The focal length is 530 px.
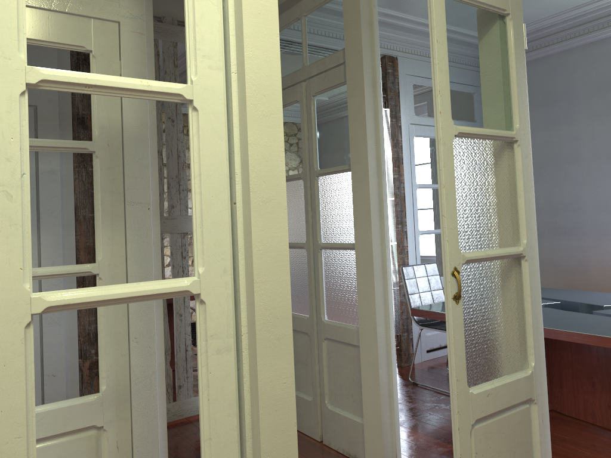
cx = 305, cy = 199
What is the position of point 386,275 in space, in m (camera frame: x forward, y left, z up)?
(2.65, -0.41, -0.38)

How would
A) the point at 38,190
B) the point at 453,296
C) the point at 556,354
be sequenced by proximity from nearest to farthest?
1. the point at 453,296
2. the point at 38,190
3. the point at 556,354

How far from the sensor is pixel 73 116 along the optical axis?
3.30m

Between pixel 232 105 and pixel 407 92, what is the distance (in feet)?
12.7

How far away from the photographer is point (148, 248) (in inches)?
77.5

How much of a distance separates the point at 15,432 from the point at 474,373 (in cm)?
137

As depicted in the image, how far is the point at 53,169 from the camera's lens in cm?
320

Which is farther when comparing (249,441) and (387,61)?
(387,61)

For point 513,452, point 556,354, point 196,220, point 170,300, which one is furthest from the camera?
point 170,300

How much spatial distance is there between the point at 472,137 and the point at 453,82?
20cm

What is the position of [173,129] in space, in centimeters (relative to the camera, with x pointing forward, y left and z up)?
(367, 92, 49)

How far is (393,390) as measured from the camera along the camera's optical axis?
2621 mm

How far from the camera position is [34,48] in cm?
318

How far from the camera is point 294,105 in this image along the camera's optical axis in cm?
334

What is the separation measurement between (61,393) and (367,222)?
211 cm

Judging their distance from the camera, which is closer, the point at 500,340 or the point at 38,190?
the point at 500,340

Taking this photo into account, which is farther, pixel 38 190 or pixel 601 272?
pixel 601 272

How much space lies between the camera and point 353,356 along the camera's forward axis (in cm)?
290

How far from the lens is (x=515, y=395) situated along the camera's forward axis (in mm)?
1872

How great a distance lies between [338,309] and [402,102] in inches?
98.2

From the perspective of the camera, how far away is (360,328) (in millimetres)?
2693

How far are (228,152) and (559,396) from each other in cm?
315

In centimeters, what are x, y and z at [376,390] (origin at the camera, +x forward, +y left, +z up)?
(260, -35, -94)
